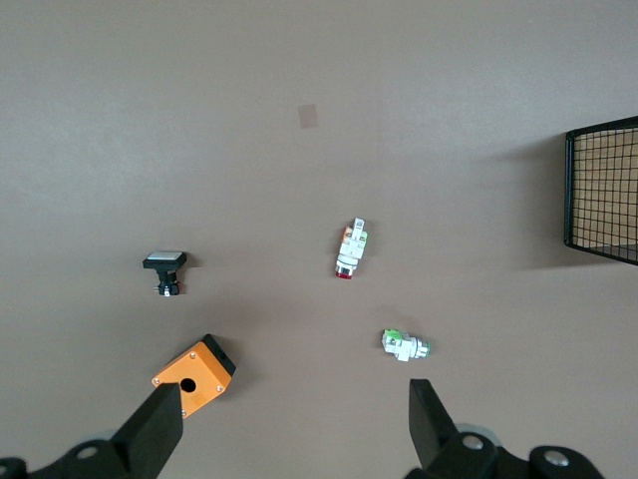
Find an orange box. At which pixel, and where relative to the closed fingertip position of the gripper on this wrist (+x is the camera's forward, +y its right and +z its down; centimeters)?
(195, 374), offset (35.6, -16.0, 11.5)

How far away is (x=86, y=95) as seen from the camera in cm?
52.2

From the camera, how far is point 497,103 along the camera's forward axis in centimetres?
50.9

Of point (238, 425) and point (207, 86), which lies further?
point (238, 425)

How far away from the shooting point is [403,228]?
542 millimetres

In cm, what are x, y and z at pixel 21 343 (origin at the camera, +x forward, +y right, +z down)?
(58.9, -46.2, 15.4)

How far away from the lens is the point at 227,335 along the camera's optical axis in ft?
1.897

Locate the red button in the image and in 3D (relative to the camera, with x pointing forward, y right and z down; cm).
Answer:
(349, 249), at (52.1, 3.7, 0.8)

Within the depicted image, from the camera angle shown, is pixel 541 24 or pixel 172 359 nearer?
pixel 541 24

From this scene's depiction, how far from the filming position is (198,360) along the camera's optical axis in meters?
0.518

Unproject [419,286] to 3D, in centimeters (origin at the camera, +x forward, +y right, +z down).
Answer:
(55.6, 14.0, 6.2)

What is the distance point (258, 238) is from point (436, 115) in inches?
11.60

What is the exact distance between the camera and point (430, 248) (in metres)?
0.546

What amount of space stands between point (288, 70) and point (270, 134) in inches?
3.38

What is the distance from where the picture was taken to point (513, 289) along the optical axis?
553mm

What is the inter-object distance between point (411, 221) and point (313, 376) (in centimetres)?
27.4

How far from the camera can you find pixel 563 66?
19.64 inches

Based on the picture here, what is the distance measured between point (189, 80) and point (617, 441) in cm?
82.2
